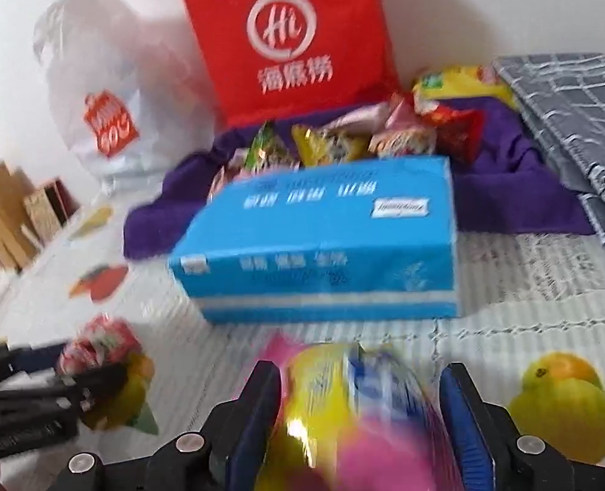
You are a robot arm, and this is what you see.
<question>If you measured from the camera, would point (150, 181) or point (327, 61) be closer? Return JSON.</question>
<answer>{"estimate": "point (327, 61)"}</answer>
<question>Depth estimate for point (337, 394), please. (in centimetres) Return JSON.</question>
<answer>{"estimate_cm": 10.1}</answer>
<question>Checking: how far is point (518, 66) from my camera right now? (in centimetres) Return JSON.</question>
<answer>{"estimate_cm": 36.5}</answer>
<question>From where this photo was taken, how far away is point (58, 408)? (in centimetres) Return JSON.</question>
<answer>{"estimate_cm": 14.8}</answer>
<question>how far apart point (337, 394) and point (58, 408)
(in centimetres) Return JSON.</question>
<answer>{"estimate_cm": 14.7}</answer>
<question>Depth to point (136, 74), please. (in centimetres) Return JSON.</question>
<answer>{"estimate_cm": 42.9}</answer>
<question>the camera and point (327, 97) more than 30 centimeters apart? Return JSON.</question>
<answer>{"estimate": true}</answer>
